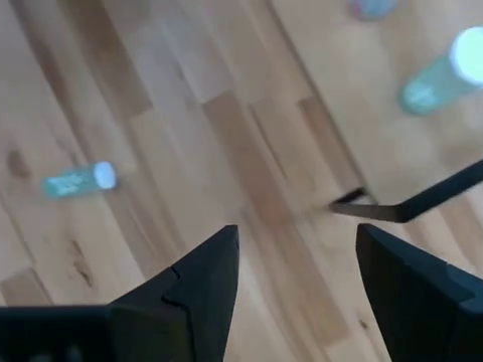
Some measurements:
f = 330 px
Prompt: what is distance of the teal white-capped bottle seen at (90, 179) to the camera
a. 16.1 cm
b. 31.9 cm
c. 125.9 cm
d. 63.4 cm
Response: b

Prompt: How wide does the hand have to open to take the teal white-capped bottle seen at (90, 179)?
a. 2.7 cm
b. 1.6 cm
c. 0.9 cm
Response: a

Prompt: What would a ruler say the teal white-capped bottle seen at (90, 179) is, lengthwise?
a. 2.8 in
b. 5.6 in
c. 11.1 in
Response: a

